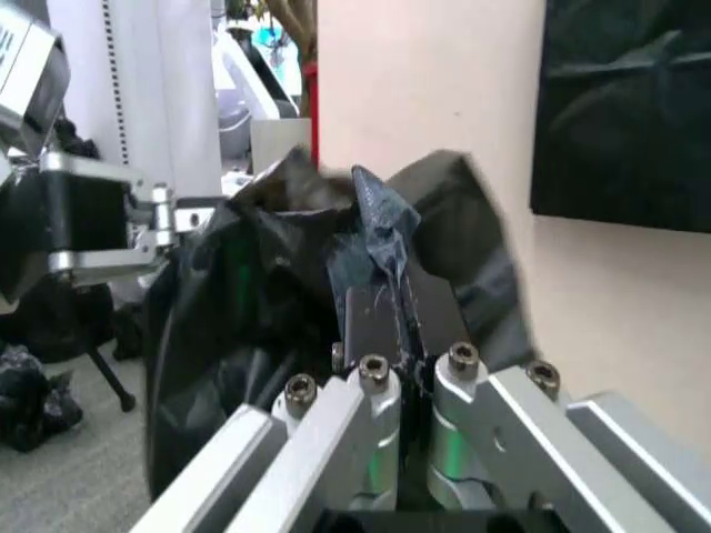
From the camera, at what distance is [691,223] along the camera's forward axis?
0.34m

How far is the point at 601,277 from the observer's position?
42.9cm

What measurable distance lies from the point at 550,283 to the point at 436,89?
0.844 feet

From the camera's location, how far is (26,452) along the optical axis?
711mm

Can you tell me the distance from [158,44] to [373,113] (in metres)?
0.74

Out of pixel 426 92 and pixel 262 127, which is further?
pixel 262 127

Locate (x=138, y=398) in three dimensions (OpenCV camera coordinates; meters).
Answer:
(-0.515, 0.232, 0.865)

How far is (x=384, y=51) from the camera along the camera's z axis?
574 millimetres

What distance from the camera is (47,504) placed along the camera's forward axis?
0.62 meters

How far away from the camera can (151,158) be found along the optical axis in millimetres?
1024

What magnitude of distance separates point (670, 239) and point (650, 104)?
115 mm

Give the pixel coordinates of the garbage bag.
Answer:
(278,289)

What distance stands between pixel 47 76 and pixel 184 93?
101.1 centimetres

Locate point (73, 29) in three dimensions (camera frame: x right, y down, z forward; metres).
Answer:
(-0.821, -0.529, 1.057)

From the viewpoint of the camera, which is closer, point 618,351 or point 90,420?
point 618,351

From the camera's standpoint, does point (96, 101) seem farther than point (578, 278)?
Yes

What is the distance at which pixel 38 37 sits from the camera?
0.545ft

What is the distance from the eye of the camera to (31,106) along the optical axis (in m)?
0.16
